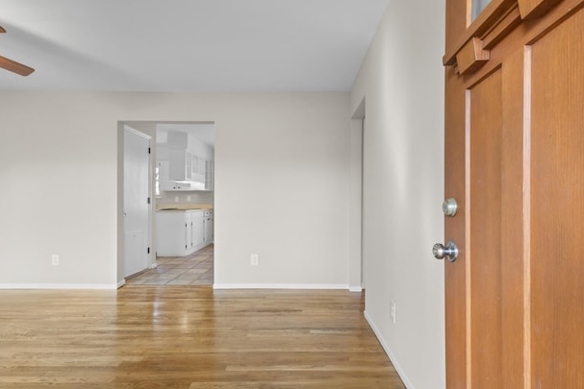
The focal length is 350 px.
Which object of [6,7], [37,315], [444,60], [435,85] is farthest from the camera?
[37,315]

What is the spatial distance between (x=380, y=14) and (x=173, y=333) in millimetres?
2796

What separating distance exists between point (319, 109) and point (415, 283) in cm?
281

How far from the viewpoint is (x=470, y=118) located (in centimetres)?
88

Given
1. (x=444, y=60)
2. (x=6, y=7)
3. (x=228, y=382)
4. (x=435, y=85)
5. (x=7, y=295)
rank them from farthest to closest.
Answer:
1. (x=7, y=295)
2. (x=6, y=7)
3. (x=228, y=382)
4. (x=435, y=85)
5. (x=444, y=60)

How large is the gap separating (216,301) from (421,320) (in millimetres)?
2420

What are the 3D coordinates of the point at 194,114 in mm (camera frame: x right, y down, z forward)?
(-1140, -938, 4176)

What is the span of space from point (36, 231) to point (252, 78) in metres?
3.07

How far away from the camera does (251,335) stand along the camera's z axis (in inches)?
105

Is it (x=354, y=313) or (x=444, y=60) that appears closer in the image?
(x=444, y=60)

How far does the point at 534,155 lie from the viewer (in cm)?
65

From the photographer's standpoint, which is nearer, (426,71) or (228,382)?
(426,71)

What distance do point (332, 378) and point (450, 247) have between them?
4.68ft

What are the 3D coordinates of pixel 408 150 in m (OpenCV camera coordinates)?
(0.63, -0.24, 1.91)

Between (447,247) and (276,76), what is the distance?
305 cm

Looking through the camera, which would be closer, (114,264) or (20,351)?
(20,351)

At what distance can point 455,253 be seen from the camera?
94 centimetres

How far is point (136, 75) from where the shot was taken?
3642mm

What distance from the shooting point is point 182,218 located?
6.48m

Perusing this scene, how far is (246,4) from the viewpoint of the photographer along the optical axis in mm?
2337

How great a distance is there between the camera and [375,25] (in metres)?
2.60

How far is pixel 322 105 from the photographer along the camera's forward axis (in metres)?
4.17

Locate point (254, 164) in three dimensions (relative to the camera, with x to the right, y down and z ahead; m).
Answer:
(-0.44, -0.35, 4.16)
